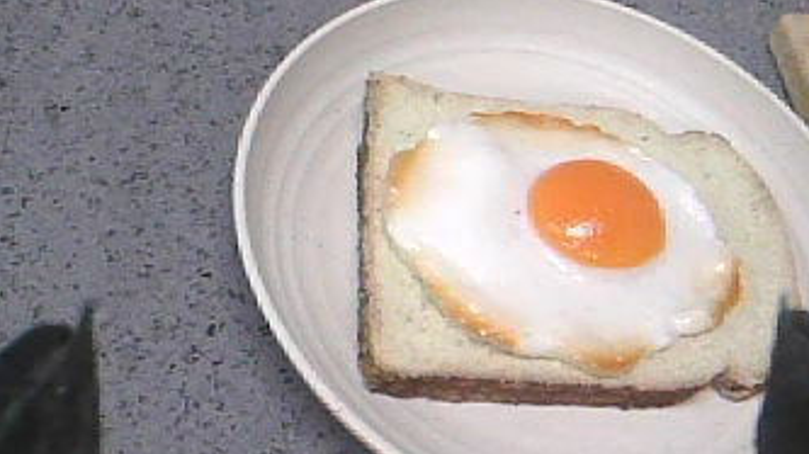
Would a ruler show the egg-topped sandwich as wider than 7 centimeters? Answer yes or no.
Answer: yes
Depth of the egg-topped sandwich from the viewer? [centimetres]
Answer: around 34.3 centimeters
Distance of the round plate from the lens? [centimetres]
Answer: around 35.6 centimeters
